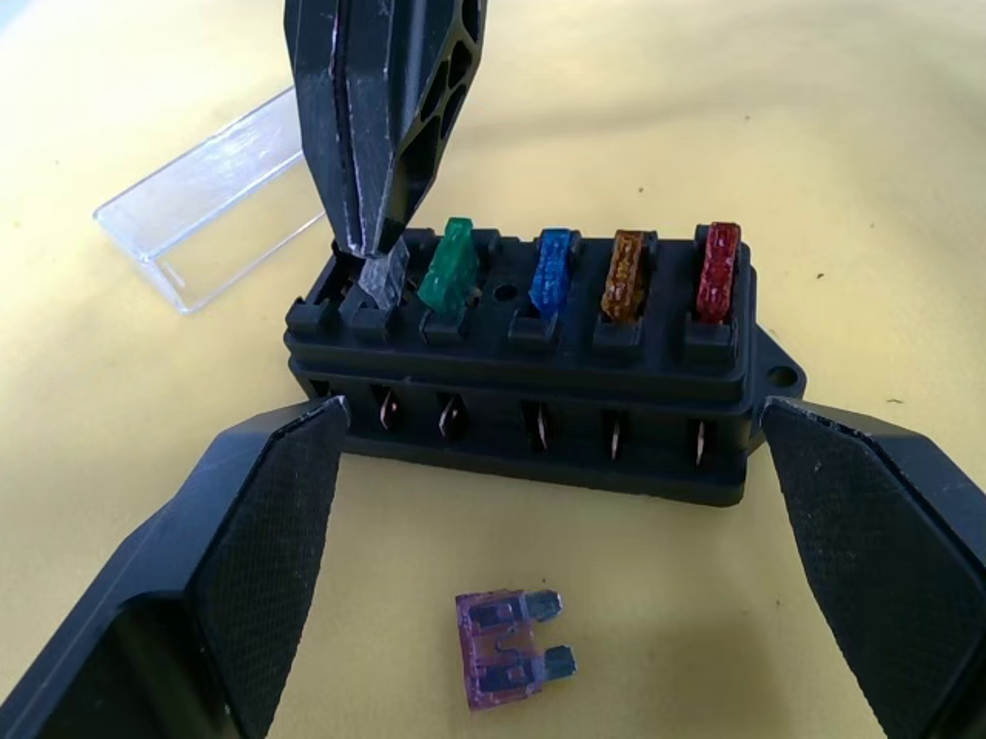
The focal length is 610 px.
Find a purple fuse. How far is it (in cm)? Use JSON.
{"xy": [509, 647], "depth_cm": 10.3}
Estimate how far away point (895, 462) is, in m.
0.07
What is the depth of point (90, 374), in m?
0.17
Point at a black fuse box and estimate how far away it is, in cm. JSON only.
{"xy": [532, 371], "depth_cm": 11.1}
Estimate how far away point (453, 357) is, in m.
0.11
